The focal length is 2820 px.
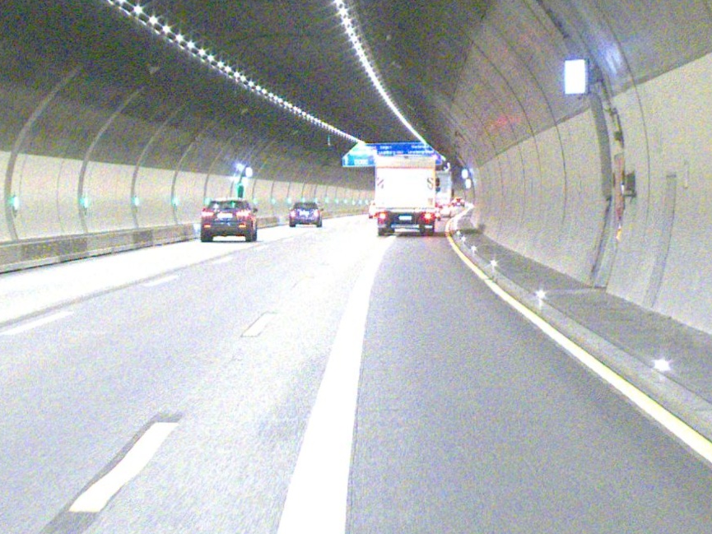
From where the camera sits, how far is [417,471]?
621 inches

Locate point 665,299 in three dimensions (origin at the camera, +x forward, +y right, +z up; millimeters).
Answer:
(37187, 4086, -421)

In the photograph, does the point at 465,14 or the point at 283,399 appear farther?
the point at 465,14

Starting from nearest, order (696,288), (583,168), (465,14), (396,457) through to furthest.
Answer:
(396,457) < (696,288) < (583,168) < (465,14)

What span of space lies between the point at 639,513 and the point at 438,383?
9.60 meters

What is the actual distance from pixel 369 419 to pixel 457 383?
163 inches

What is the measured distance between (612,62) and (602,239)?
10.1 meters

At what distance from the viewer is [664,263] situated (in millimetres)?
38711

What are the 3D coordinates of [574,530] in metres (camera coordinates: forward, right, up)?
(13.29, 1.03, -1.23)

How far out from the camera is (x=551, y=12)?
165ft

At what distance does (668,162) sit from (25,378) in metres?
18.2

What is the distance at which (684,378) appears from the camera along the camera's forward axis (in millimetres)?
23169

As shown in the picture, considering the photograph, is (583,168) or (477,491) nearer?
(477,491)

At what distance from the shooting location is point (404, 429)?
18.8 m

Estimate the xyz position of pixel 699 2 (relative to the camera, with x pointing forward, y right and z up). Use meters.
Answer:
(31.51, 3.84, 2.95)

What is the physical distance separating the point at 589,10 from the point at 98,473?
29.3 meters

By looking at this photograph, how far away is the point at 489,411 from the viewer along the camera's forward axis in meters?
20.4

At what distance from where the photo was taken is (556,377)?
24.7 metres

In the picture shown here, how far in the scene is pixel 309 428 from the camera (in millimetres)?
18658

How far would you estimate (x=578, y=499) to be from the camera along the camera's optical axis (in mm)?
14813

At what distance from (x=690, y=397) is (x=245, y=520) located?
8.18 m

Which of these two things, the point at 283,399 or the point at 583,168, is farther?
the point at 583,168

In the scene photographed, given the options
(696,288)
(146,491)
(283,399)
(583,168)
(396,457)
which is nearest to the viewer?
(146,491)
